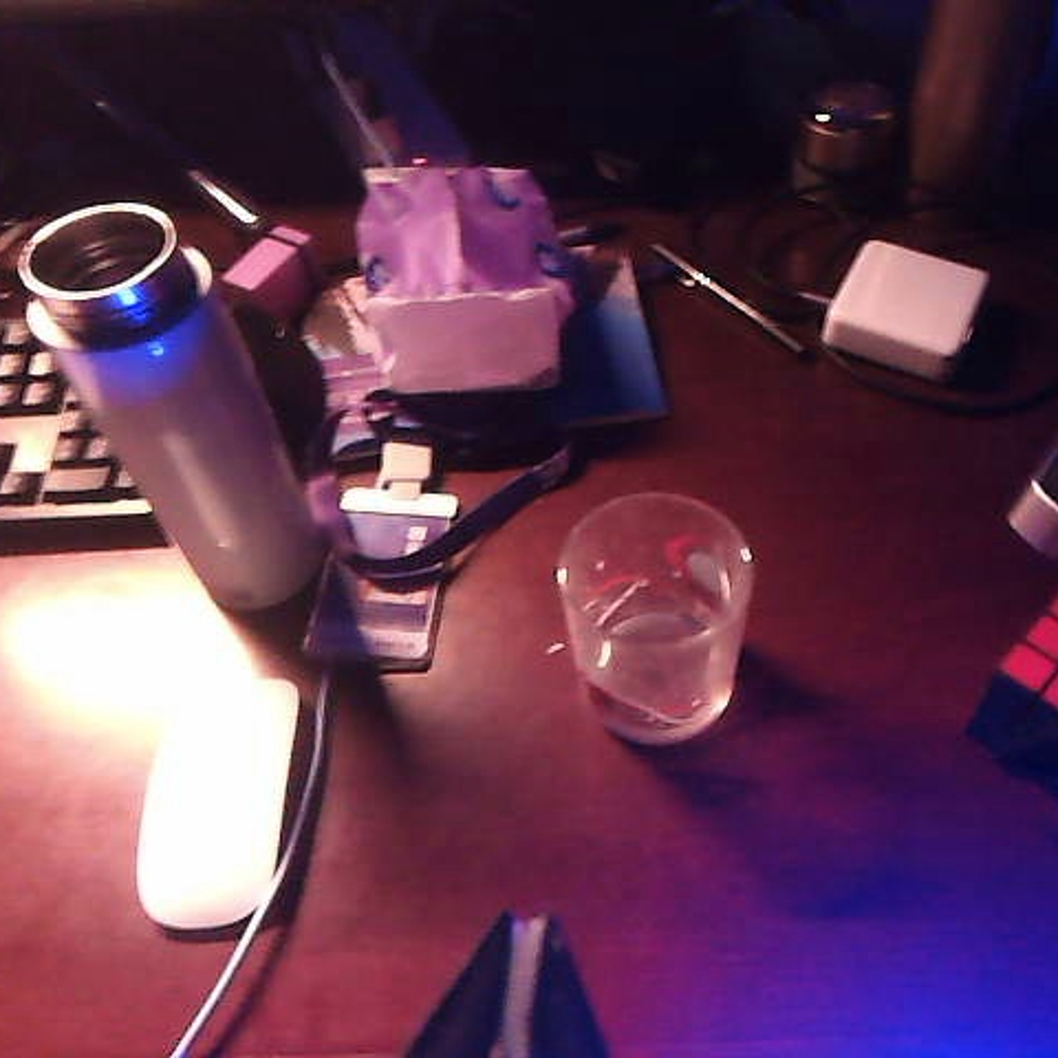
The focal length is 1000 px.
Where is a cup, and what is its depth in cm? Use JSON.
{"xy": [653, 616], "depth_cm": 47.9}
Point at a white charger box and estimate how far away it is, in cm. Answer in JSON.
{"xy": [907, 305], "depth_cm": 59.2}
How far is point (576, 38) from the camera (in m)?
0.747
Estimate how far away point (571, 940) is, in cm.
41.1
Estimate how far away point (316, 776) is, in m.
0.453
